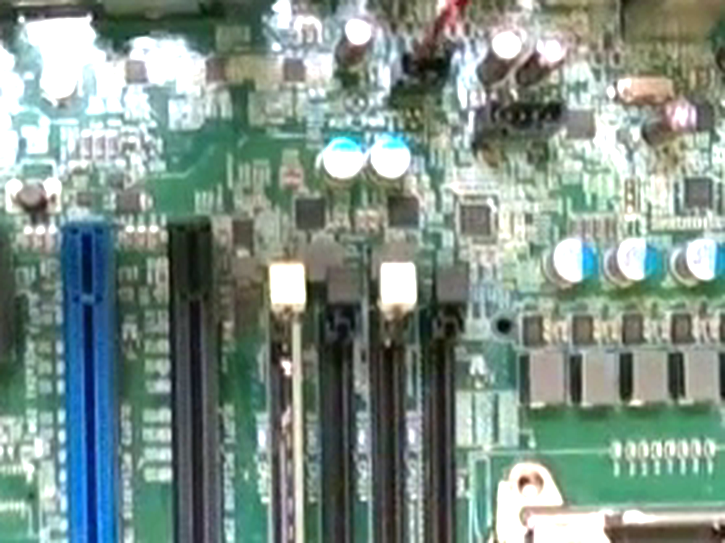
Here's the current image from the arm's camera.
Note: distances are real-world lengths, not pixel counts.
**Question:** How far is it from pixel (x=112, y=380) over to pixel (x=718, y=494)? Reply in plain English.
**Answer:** Between pixel (x=112, y=380) and pixel (x=718, y=494), the distance is 126 mm.

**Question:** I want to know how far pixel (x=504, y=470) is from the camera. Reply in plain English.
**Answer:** Measured from the camera, pixel (x=504, y=470) is 213 mm away.

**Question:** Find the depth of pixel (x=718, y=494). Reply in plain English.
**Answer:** From the lens, pixel (x=718, y=494) is about 218 mm away.

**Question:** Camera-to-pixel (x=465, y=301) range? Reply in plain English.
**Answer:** From the lens, pixel (x=465, y=301) is about 197 mm away.

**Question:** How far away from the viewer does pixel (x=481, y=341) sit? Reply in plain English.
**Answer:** The camera sees pixel (x=481, y=341) at a depth of 216 mm.

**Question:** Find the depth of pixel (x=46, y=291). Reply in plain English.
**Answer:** The z-distance from the camera to pixel (x=46, y=291) is 205 mm.

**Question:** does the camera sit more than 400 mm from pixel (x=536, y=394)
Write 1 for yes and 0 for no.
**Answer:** 0

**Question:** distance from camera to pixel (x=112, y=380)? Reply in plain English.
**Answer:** Relative to the camera, pixel (x=112, y=380) sits at a depth of 199 mm.

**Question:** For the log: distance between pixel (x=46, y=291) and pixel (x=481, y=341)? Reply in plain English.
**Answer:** distance from pixel (x=46, y=291) to pixel (x=481, y=341) is roughly 89 mm

